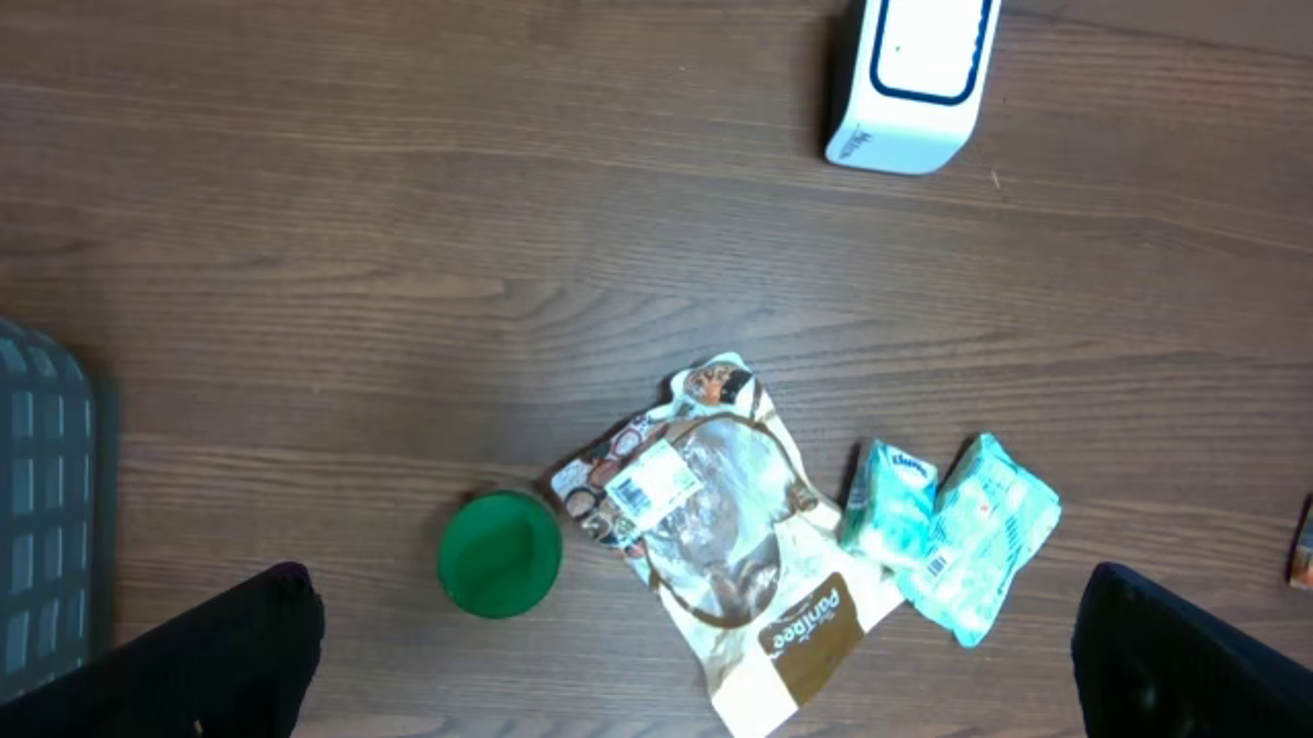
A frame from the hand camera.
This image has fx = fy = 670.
The green lid at (499, 550) is approximately 63 mm in width.
Of the green lid at (499, 550) and the teal packet at (891, 495), the more distant from the viewpoint is the teal packet.
From the viewpoint of this photo, the grey basket at (56, 468) is 342 mm away.
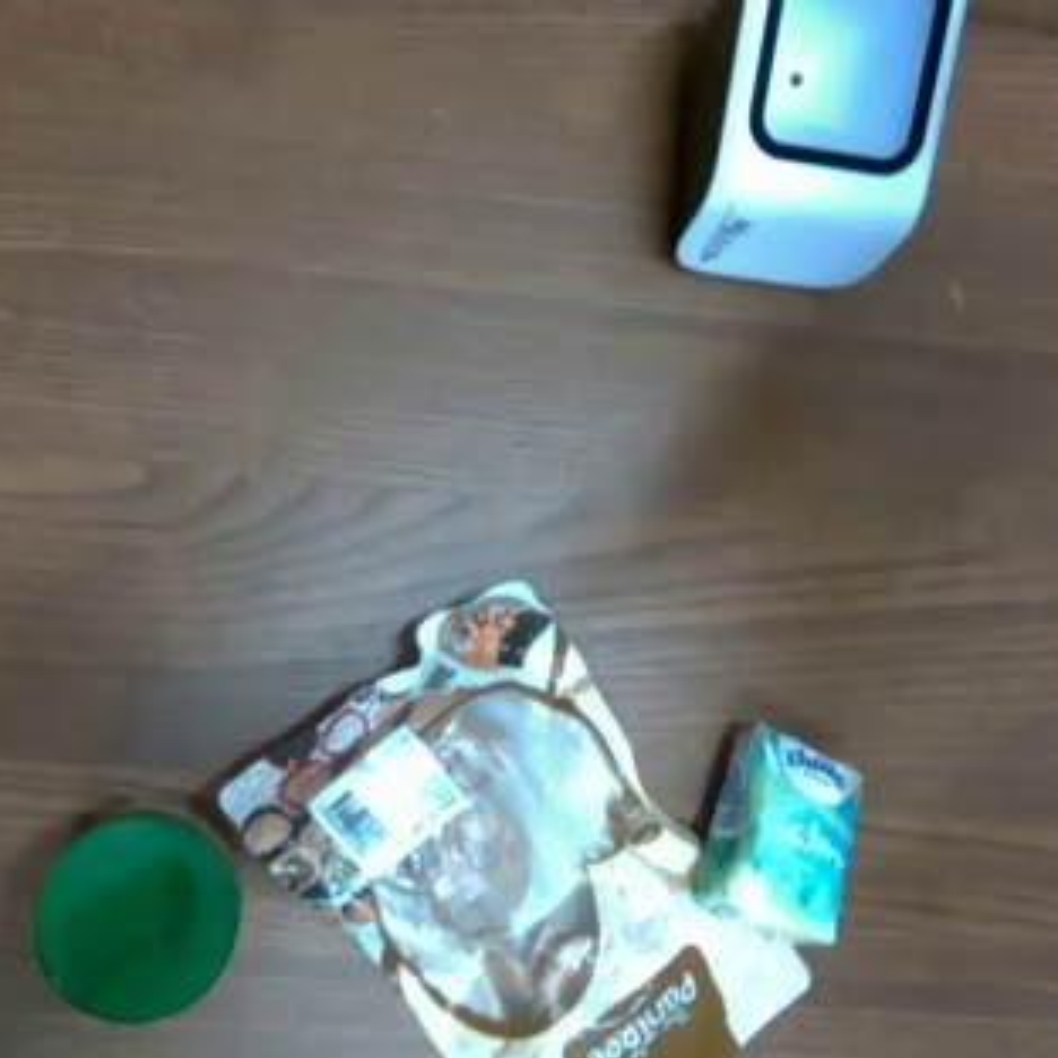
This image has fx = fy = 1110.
From the viewpoint of this photo, the teal packet at (771, 883) is 423 mm away.
